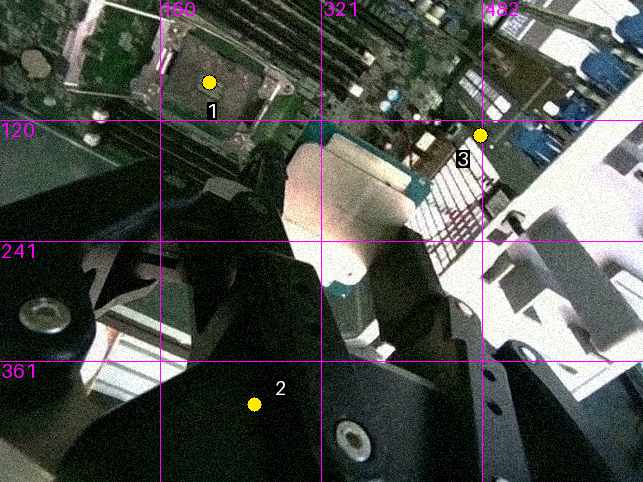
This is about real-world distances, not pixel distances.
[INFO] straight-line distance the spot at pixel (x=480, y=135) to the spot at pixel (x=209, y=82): 18.9 centimetres
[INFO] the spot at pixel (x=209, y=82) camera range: 33.3 centimetres
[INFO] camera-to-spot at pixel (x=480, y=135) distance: 30.0 centimetres
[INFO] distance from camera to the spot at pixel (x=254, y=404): 7.1 centimetres
